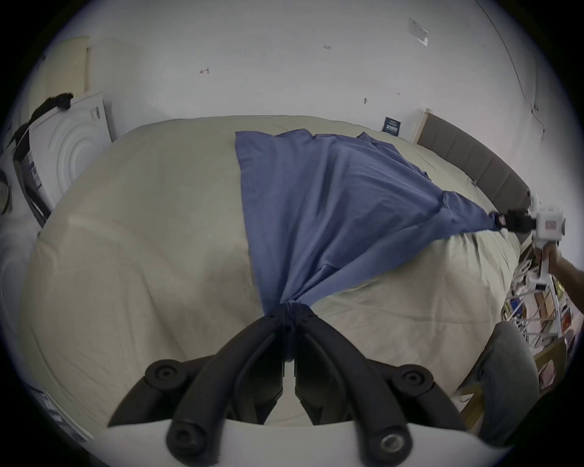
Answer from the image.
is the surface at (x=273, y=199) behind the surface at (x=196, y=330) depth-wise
Yes.
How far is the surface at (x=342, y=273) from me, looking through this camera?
17.2 centimetres.
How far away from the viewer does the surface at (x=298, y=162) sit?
33.2 centimetres.
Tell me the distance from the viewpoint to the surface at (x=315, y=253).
19.3 centimetres.
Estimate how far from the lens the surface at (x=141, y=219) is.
19.3 centimetres.
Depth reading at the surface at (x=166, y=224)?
19.4 centimetres.
